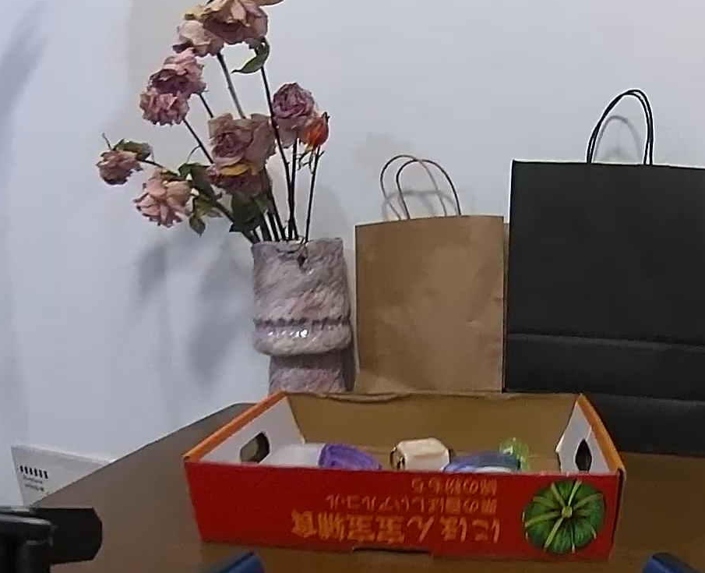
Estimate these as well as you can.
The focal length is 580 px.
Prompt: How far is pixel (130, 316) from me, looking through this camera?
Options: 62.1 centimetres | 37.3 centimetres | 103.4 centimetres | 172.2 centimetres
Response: 103.4 centimetres

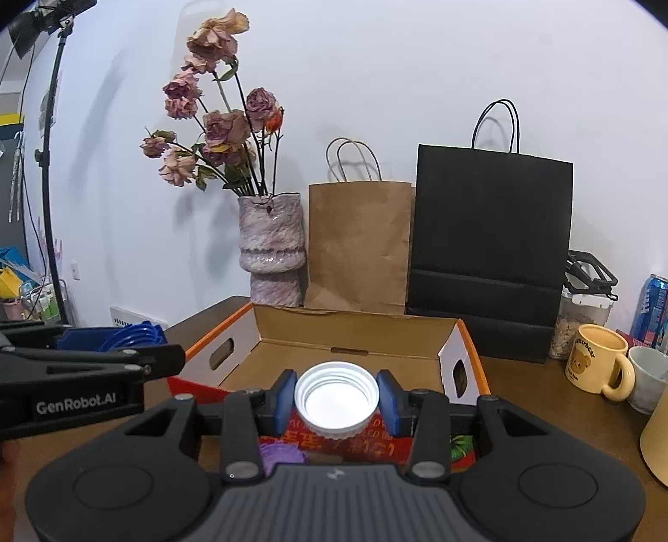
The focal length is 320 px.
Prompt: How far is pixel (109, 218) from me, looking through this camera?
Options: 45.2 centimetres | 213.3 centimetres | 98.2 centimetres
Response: 98.2 centimetres

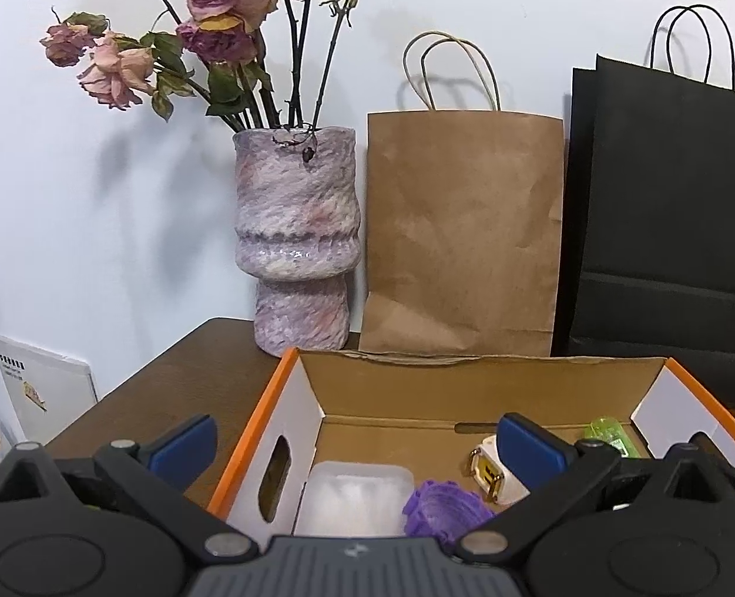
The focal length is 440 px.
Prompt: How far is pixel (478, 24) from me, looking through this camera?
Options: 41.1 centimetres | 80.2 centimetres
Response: 41.1 centimetres

